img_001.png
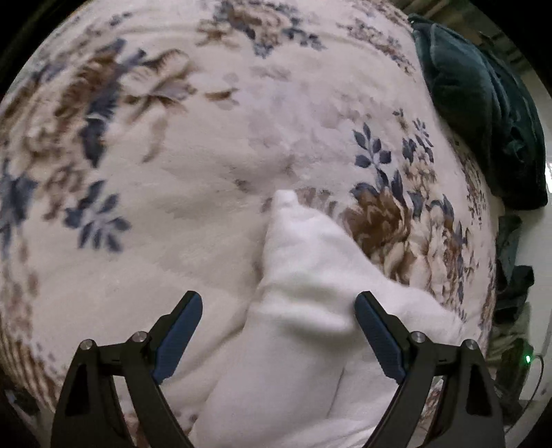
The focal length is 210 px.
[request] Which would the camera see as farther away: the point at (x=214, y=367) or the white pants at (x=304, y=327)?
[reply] point at (x=214, y=367)
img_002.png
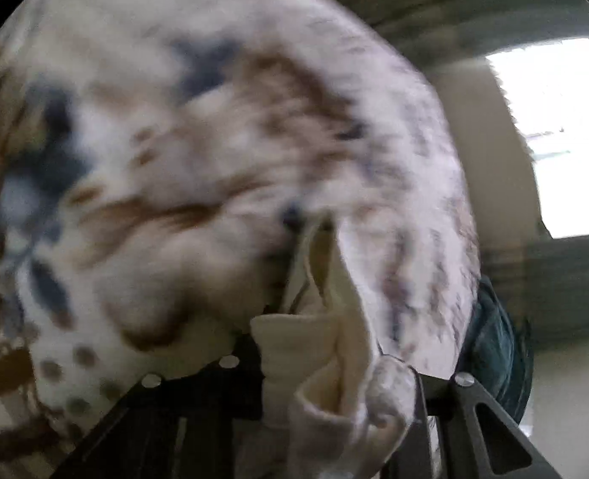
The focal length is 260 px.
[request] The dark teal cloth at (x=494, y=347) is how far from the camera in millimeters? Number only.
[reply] 632
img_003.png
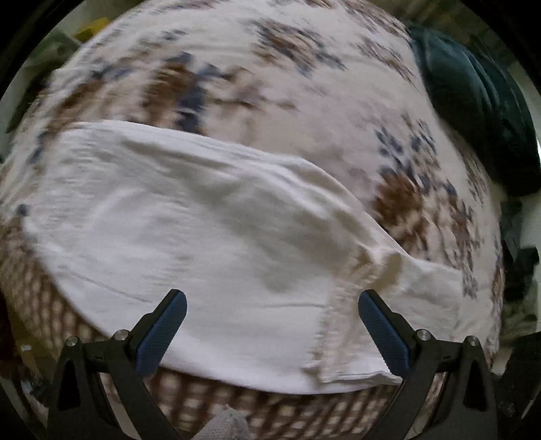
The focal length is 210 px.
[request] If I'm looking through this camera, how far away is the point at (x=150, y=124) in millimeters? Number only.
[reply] 199
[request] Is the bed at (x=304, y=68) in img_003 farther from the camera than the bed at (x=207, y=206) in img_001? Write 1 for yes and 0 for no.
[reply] 1
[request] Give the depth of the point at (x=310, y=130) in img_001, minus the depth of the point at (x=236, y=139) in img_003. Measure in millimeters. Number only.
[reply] -29
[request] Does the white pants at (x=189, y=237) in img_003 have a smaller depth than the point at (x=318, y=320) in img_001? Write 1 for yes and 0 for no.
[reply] 0
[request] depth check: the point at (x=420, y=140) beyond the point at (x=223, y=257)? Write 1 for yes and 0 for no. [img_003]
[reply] 1
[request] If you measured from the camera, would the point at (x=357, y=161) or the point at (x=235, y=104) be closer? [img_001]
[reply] point at (x=235, y=104)
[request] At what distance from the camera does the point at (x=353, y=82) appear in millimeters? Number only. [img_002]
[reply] 298
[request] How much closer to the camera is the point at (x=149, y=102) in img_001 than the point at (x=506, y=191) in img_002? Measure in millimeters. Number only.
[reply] 1091
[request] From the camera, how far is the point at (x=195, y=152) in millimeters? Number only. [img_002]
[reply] 116
